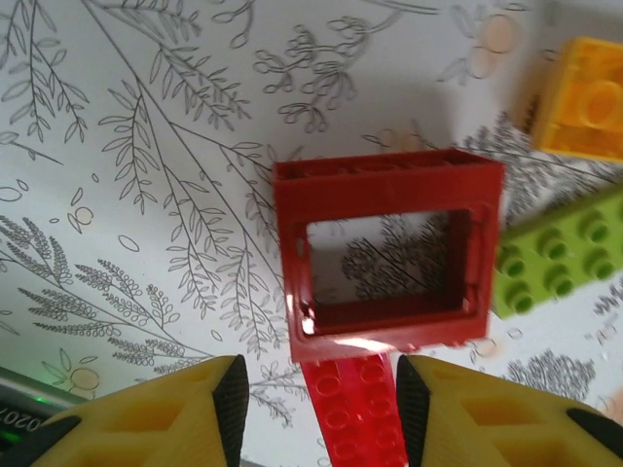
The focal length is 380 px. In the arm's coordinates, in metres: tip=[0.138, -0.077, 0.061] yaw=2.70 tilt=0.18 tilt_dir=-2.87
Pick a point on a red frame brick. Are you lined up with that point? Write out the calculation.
Red frame brick: at (389, 182)
Where the gripper would land: (311, 325)
Gap right in the picture ≈ 0.022 m
Gap up in the picture ≈ 0.043 m
Picture right, in the arm's axes = (cos(yaw), sin(yaw)) = (cos(2.70), sin(2.70)) = (-0.904, 0.427)
Picture up, in the arm's axes = (-sin(yaw), cos(yaw)) = (-0.427, -0.904)
Move = gap right * picture right + gap up * picture up = 0.022 * (-0.904, 0.427) + 0.043 * (-0.427, -0.904) = (-0.038, -0.029) m
Goal = tip + move = (0.138, -0.077) + (-0.038, -0.029) = (0.100, -0.106) m
Length of the move = sqrt((-0.038)^2 + (-0.029)^2) = 0.048 m
Lined up (within 0.02 m)? 0.048 >= 0.02, so no
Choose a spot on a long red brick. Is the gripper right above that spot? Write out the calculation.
Long red brick: at (351, 413)
Where the gripper would land: (311, 325)
Gap right in the picture ≈ 0.016 m
Gap up in the picture ≈ -0.048 m
Picture right, in the arm's axes = (cos(yaw), sin(yaw)) = (cos(2.70), sin(2.70)) = (-0.904, 0.427)
Picture up, in the arm's axes = (-sin(yaw), cos(yaw)) = (-0.427, -0.904)
Move = gap right * picture right + gap up * picture up = 0.016 * (-0.904, 0.427) + (-0.048) * (-0.427, -0.904) = (0.006, 0.050) m
Goal = tip + move = (0.138, -0.077) + (0.006, 0.050) = (0.144, -0.027) m
Length of the move = sqrt(0.006^2 + 0.050^2) = 0.050 m
Lined up (within 0.02 m)? 0.050 >= 0.02, so no
